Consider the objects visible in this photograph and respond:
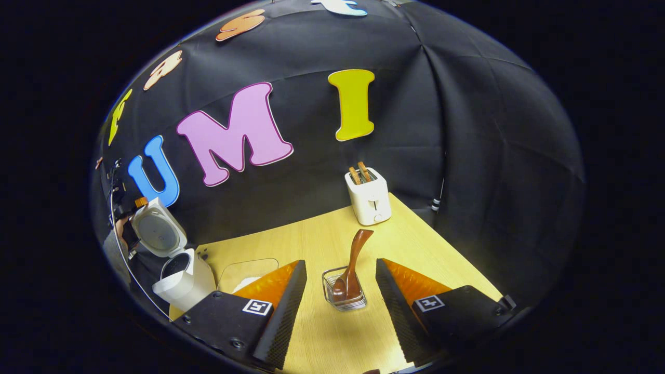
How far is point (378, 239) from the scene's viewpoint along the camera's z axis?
0.493m

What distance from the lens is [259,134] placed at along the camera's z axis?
46.1 cm

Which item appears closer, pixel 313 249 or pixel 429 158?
pixel 313 249

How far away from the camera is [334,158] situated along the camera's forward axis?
613mm

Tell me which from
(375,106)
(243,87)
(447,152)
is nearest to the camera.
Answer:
(243,87)

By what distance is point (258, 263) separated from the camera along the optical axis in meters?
0.523

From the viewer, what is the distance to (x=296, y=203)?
679 millimetres

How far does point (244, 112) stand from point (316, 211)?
1.747 ft

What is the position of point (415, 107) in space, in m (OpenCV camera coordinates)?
(0.327, -0.382, 0.533)

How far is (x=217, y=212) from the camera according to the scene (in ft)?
1.903

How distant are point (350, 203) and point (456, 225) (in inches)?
20.30

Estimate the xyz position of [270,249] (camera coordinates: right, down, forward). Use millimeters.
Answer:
(-251, 256, 592)

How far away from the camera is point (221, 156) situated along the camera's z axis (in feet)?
1.484

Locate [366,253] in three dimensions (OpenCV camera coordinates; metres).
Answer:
(0.095, 0.206, 0.454)

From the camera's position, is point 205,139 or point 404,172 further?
point 404,172

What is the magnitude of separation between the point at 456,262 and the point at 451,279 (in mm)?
59

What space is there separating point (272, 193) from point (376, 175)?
401 millimetres

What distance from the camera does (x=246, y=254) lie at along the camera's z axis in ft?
1.921

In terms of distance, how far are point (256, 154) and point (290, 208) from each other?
300 mm

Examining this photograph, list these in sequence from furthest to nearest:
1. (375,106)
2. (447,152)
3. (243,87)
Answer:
(447,152) > (375,106) > (243,87)

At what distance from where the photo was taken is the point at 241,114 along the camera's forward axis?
408 millimetres

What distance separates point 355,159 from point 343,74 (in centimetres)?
37.8

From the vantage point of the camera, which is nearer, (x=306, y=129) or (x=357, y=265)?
(x=357, y=265)
